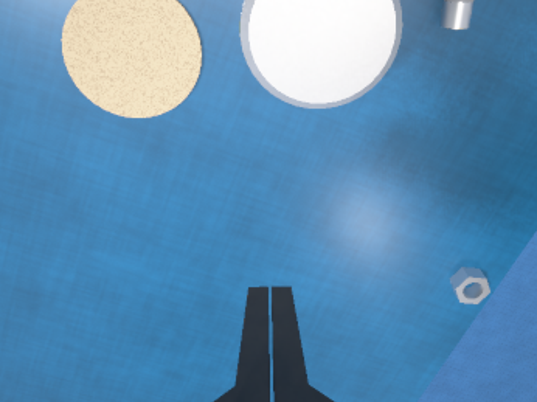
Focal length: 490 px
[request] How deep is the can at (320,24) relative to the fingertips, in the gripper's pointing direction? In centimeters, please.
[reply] 11.1
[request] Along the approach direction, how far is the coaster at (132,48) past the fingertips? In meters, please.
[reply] 0.215
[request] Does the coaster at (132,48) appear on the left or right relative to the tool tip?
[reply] left
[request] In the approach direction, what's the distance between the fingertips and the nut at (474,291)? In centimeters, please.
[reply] 21.7
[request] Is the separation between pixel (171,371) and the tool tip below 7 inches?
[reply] no
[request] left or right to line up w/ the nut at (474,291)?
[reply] right
